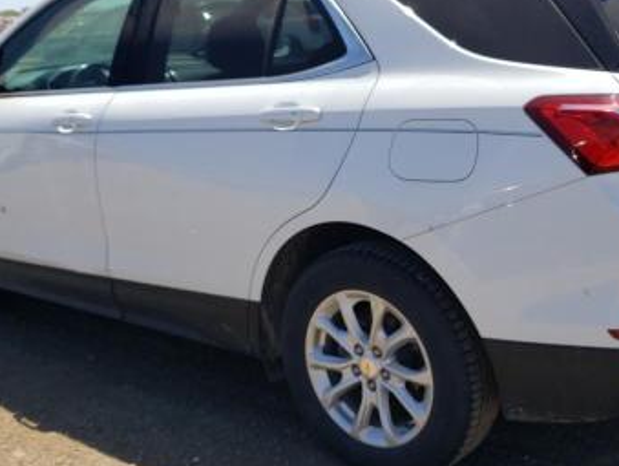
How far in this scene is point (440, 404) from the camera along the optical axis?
283 centimetres

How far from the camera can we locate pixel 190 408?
3.78m

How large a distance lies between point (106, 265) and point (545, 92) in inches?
80.7

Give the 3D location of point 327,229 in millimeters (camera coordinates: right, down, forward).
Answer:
(63, -13, 3061)

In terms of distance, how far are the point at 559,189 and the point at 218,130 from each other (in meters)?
1.31

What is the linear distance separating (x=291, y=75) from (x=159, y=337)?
6.34 ft

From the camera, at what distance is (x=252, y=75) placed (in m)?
3.27

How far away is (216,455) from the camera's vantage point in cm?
337

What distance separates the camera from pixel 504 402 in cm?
276

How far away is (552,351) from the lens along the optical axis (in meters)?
2.59

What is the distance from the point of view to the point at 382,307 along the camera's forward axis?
292 cm

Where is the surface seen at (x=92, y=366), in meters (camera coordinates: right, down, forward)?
(-1.01, 0.62, 4.28)

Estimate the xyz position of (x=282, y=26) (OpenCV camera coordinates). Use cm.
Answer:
(-10, -75, 324)

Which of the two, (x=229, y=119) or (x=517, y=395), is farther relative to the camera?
(x=229, y=119)

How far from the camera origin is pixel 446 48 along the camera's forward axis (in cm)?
279

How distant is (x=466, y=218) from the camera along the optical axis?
2.62 metres

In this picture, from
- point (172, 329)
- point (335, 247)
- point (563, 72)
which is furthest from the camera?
point (172, 329)

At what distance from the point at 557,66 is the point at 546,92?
0.38ft

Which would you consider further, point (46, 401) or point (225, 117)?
point (46, 401)

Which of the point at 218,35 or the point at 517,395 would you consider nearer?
the point at 517,395

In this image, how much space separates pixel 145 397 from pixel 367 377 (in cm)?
127

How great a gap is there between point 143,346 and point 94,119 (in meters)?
1.29

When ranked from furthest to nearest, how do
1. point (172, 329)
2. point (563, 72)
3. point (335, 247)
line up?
point (172, 329) > point (335, 247) > point (563, 72)
